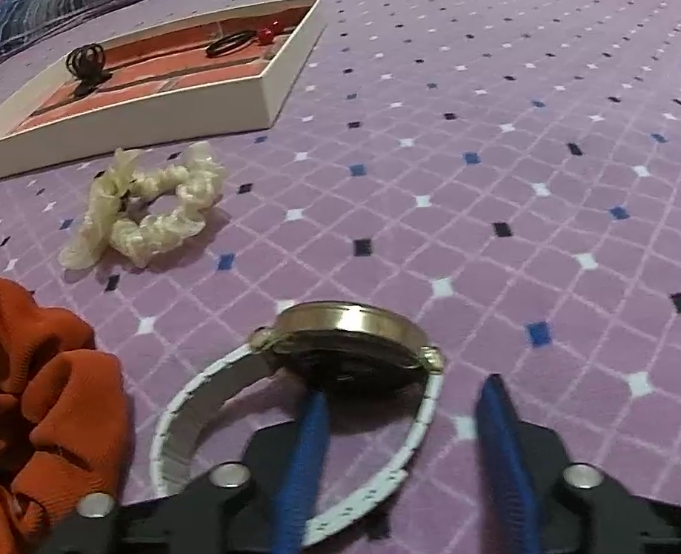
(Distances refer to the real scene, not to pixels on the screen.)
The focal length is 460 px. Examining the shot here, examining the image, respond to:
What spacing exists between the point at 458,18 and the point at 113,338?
40.8cm

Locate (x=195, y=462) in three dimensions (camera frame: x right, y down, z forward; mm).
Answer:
(-43, 52, 119)

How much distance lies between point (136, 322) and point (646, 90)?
329mm

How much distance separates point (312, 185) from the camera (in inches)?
8.17

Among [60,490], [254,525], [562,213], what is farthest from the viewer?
[562,213]

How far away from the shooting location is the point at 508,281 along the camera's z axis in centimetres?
14.8

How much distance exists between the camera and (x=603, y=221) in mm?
159

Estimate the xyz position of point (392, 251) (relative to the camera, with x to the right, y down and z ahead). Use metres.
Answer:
(0.019, -0.009, 0.168)

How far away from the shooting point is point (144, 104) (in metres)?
0.259

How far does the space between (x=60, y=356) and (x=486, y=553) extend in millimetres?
123

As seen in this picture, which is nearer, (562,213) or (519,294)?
(519,294)

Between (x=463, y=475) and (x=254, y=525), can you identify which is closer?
(x=254, y=525)

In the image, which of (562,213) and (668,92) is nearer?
(562,213)

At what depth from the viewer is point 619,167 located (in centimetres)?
18.4

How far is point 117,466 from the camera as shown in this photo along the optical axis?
114 mm

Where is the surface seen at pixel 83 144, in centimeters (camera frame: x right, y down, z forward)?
(-18.5, -9.2, 27.9)

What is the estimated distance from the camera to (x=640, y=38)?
33.1 cm

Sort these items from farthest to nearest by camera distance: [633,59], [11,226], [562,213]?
[633,59] > [11,226] > [562,213]

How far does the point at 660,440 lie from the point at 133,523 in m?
0.128

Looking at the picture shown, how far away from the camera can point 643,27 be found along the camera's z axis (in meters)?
0.361

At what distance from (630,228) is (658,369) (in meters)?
0.068

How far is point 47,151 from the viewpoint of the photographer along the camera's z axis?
0.285 m
